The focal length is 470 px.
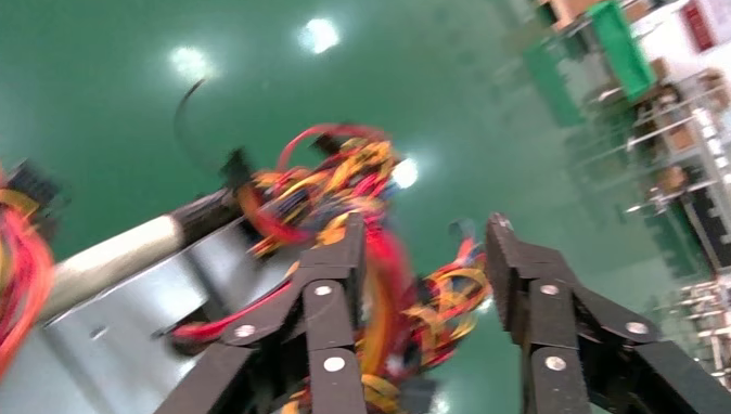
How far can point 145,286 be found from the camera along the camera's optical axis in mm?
200

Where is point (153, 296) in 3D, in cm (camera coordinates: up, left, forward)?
(-3.7, 8.8, 20.1)

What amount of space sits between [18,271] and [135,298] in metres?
0.040

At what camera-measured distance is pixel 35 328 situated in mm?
174

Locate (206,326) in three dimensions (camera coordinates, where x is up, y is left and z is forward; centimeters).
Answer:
(-5.2, 6.8, 20.7)

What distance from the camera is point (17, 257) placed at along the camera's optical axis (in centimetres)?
18.6

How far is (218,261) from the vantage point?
0.226m

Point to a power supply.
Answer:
(95,359)

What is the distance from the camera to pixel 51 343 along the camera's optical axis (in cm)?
17.4

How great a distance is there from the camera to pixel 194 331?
0.670 ft

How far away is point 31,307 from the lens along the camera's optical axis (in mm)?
176

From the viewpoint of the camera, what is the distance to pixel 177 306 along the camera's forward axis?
0.677 feet
